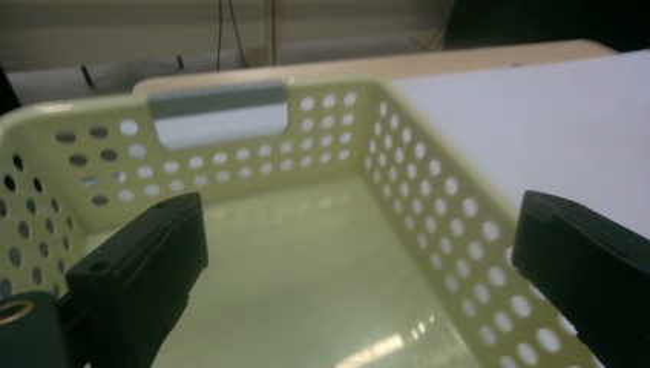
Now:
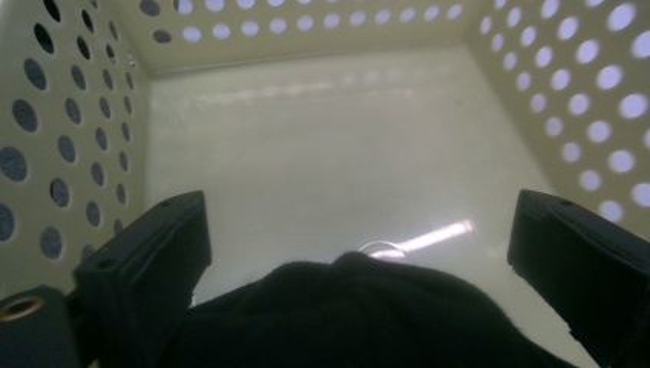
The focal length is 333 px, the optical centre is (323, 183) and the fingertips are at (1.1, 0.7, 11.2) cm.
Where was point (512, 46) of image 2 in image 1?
[386, 180]
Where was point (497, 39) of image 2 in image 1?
[376, 174]
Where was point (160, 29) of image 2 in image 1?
[98, 195]
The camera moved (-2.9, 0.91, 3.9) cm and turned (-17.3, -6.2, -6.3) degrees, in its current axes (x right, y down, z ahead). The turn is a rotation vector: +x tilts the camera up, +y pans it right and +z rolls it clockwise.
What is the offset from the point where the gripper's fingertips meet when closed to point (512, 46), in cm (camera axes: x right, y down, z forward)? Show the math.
In image 1: (386, 180)
Lens distortion: small
Without the rotation = (386, 180) rotated by (17.3, 6.2, 6.3) degrees = (434, 84)
Disparity in x = 434 - 512 = -78 px
Pixels from centre = 434 - 323 = 111 px
Depth = (focal length × move right - pixels from centre × move ahead) / disparity = (333 × (-2.9) - 111 × 3.9) / (-78) = (-965.7 - 432.9) / (-78) = -1398.6 / (-78) = 17.9 cm
Right of the camera = (x - centre x) × depth / focal length = (512 - 323) × 17.9 / 333 = 10.2 cm
Down from the camera = (y - centre y) × depth / focal length = (46 - 183) × 17.9 / 333 = -7.4 cm
Offset = (right, down, depth) - fingertips = (10.2, -7.4, 17.9) - (1.1, 0.7, 11.2) = (9.1, -8.1, 6.7) cm
Between the fingers? no
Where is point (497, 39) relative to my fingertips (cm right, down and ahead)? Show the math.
In image 1: (376, 174)
Lens distortion: small
Without the rotation = (376, 174) rotated by (17.3, 6.2, 6.3) degrees = (424, 77)
Disparity in x = 424 - 497 = -73 px
Pixels from centre = 424 - 323 = 101 px
Depth = (focal length × move right - pixels from centre × move ahead) / disparity = (333 × (-2.9) - 101 × 3.9) / (-73) = (-965.7 - 393.9) / (-73) = -1359.6 / (-73) = 18.6 cm
Right of the camera = (x - centre x) × depth / focal length = (497 - 323) × 18.6 / 333 = 9.7 cm
Down from the camera = (y - centre y) × depth / focal length = (39 - 183) × 18.6 / 333 = -8.0 cm
Offset = (right, down, depth) - fingertips = (9.7, -8.0, 18.6) - (1.1, 0.7, 11.2) = (8.6, -8.7, 7.4) cm
Between the fingers? no
